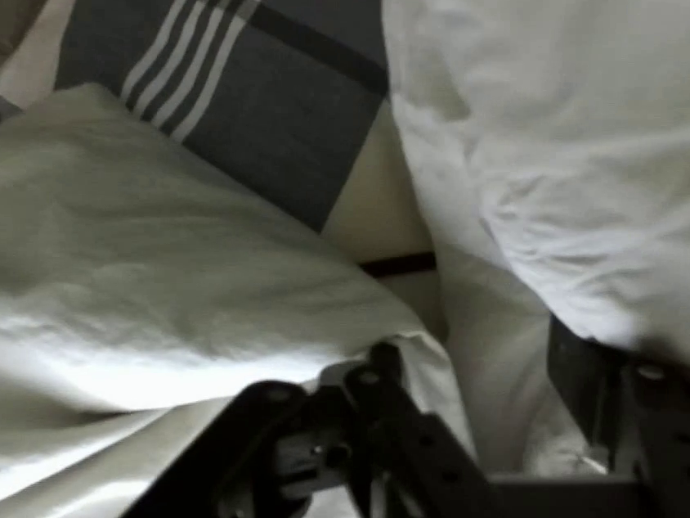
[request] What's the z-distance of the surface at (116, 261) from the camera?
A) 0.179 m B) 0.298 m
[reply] A
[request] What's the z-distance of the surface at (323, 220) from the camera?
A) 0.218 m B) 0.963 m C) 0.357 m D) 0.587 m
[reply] A
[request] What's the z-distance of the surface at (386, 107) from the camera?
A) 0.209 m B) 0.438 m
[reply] A
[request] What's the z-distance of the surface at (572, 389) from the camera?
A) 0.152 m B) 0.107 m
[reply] A
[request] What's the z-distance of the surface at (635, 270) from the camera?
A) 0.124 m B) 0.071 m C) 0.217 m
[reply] A
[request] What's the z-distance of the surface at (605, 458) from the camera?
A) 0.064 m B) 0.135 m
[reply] B
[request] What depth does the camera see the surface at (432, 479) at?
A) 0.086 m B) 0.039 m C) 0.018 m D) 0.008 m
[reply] A
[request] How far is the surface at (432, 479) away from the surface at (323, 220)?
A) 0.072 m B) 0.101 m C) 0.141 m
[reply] C
